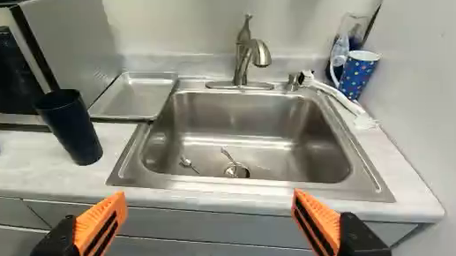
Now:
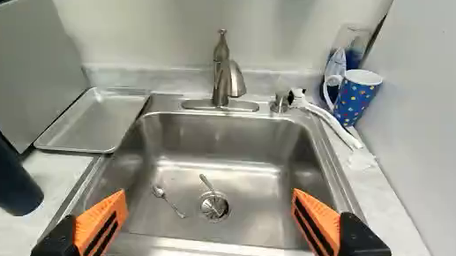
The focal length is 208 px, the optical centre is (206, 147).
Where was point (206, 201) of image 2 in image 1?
[229, 170]
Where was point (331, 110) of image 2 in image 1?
[337, 86]
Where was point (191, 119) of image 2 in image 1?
[215, 97]
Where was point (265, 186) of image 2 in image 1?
[280, 157]
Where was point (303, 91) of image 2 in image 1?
[312, 72]
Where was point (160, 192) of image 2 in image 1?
[187, 162]
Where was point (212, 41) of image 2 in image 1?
[234, 28]
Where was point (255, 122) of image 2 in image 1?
[271, 99]
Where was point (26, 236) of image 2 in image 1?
[95, 177]
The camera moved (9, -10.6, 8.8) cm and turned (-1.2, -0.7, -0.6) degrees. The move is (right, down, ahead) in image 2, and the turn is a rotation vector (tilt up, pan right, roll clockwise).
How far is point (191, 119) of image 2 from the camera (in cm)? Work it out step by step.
In image 1: (215, 97)
Lens distortion: small
With the camera's turn undone = (215, 97) rotated by (1.2, 0.7, 0.6) degrees = (218, 92)
Shift in x = 218 - 191 = 27 px
Pixels from centre = 218 - 206 = 12 px
Depth = (focal length * move right - pixels from centre * move ahead) / shift = (208 * 9 - 12 * 8.8) / 27 = (1872 - 105.6) / 27 = 1766.4 / 27 = 65.4 cm
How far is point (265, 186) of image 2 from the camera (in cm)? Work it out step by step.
In image 1: (280, 157)
Lens distortion: small
With the camera's turn undone = (280, 157) rotated by (1.2, 0.7, 0.6) degrees = (283, 153)
Shift in y = 153 - 186 = -33 px
Pixels from centre = 153 - 147 = 6 px
Depth = (focal length * move down - pixels from centre * move ahead) / shift = (208 * (-10.6) - 6 * 8.8) / (-33) = (-2204.8 - 52.8) / (-33) = -2257.6 / (-33) = 68.4 cm
